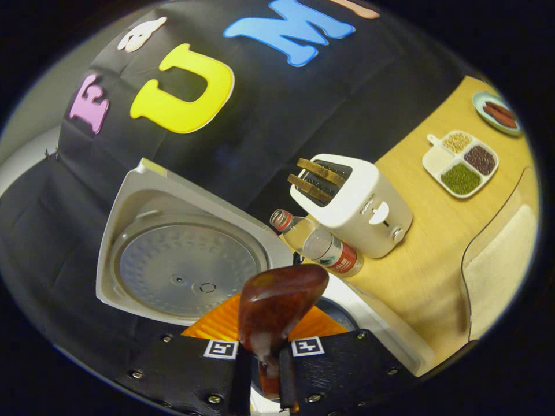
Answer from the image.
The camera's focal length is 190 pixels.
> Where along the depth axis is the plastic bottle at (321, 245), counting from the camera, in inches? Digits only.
10.5
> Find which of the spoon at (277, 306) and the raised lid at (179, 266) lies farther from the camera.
raised lid
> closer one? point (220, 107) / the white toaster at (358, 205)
white toaster at (358, 205)
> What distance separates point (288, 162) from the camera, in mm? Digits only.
521
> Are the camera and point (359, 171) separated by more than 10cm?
yes
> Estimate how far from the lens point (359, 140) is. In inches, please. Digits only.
19.1
